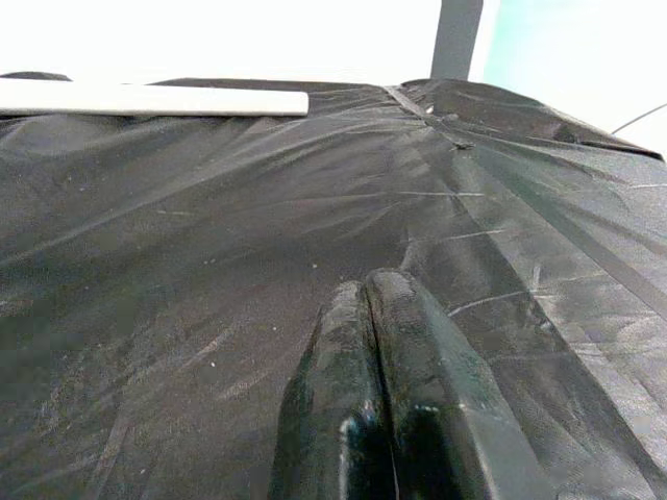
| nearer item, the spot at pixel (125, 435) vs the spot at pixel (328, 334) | The spot at pixel (328, 334) |
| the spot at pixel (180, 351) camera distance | 15.4 cm |
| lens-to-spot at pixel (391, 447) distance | 6.1 cm |
